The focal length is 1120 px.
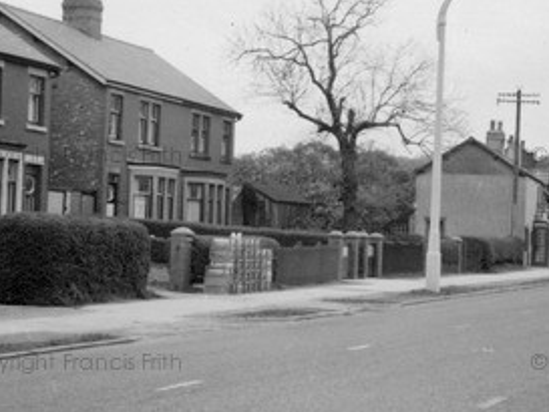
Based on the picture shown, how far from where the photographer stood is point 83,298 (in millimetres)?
21774

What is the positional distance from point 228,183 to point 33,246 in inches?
1190

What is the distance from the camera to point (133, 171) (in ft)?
144

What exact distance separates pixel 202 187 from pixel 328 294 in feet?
68.7

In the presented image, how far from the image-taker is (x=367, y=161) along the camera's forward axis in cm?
7744

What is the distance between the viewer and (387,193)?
79.1 meters

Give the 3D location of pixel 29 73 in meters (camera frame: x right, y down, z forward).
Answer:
(-8.18, -4.47, 38.32)

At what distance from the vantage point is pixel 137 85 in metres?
44.1

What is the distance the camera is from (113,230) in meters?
22.9

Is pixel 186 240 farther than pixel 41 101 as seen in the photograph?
No

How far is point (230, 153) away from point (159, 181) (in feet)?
22.0

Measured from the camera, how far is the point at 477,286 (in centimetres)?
3620

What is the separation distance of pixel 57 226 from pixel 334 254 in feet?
49.0

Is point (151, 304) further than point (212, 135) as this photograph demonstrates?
No

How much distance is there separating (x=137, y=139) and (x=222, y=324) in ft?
83.3

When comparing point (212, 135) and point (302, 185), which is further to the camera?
point (302, 185)

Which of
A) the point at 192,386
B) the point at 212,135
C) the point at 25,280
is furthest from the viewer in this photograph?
the point at 212,135

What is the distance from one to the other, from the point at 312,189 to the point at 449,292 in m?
45.9

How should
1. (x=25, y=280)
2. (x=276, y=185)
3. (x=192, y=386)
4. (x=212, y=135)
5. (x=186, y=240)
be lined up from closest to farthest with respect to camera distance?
1. (x=192, y=386)
2. (x=25, y=280)
3. (x=186, y=240)
4. (x=212, y=135)
5. (x=276, y=185)

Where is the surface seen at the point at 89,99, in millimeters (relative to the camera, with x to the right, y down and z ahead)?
(-6895, -4011, 42677)

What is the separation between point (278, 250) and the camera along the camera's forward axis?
30547mm

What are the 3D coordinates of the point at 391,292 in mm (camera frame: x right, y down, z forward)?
(3150, 2340, 30174)

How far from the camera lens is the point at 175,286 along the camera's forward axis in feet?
88.6
